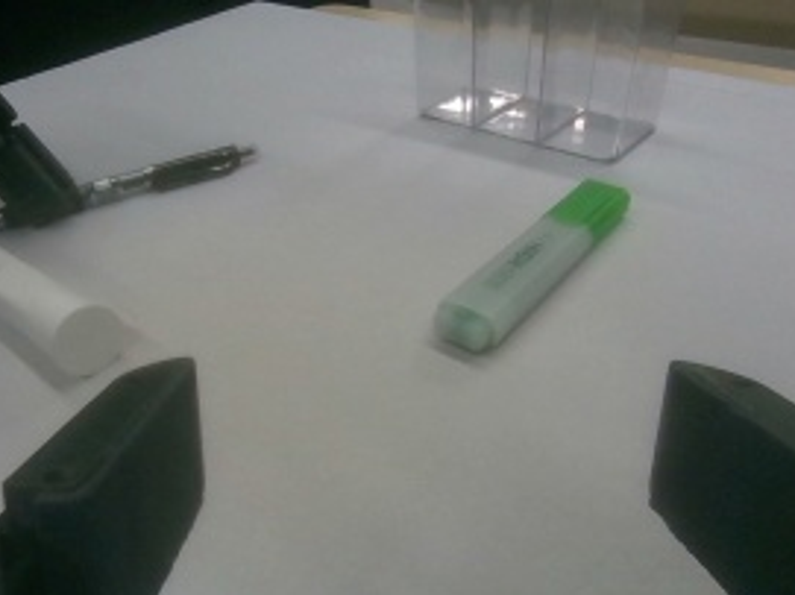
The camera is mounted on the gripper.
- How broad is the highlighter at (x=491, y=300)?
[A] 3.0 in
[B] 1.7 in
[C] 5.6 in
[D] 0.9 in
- [D] 0.9 in
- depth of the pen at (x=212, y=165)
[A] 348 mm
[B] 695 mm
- [A] 348 mm
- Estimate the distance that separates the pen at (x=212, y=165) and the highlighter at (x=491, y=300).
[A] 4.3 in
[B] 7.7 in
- [B] 7.7 in
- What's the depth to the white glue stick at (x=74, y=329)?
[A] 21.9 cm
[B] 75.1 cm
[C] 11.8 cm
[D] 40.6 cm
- [A] 21.9 cm
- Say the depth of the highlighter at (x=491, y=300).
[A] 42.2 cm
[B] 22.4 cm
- [B] 22.4 cm
